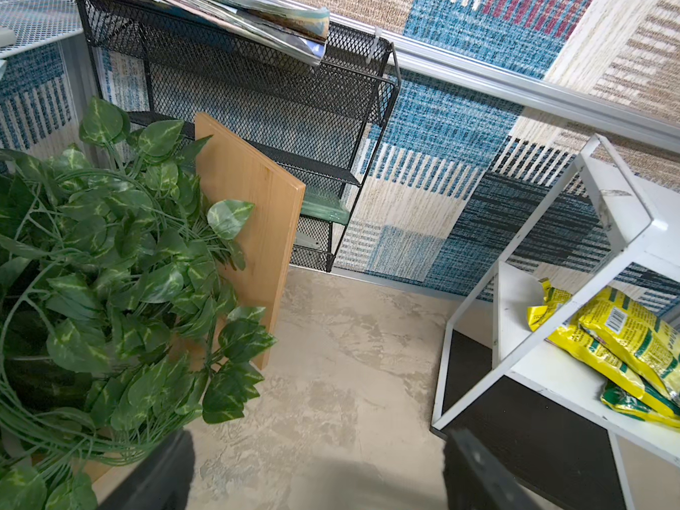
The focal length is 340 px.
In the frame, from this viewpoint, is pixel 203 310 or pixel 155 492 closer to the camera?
pixel 155 492

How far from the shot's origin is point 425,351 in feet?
1.991

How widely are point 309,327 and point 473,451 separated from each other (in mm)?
503

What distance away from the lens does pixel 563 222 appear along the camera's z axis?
26.73 inches

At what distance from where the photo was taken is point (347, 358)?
0.552 meters

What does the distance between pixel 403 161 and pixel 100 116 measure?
438 mm

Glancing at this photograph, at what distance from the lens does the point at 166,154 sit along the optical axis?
0.964 feet

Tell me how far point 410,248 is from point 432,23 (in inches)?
14.59

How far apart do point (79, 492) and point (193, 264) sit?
0.163 m

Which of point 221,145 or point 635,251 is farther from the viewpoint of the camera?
point 221,145

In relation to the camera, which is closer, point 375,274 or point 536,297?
point 536,297

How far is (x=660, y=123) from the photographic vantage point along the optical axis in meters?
0.500

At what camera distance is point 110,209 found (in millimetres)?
248

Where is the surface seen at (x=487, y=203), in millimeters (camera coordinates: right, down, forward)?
(268, -89, 638)

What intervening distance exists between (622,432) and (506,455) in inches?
6.70

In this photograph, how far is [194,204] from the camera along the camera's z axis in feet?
1.027

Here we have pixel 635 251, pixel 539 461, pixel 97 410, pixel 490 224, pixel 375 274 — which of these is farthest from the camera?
pixel 375 274

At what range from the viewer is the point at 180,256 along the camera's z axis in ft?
0.838

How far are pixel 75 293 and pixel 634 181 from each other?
448mm

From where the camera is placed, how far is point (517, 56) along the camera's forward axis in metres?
0.470

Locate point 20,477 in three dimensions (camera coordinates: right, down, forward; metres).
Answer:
(-0.194, 0.127, 0.193)

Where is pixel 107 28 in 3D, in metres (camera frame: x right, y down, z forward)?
(-0.252, -0.230, 0.352)

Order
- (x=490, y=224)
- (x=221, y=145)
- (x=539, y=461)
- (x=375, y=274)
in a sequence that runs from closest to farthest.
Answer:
(x=221, y=145)
(x=539, y=461)
(x=490, y=224)
(x=375, y=274)
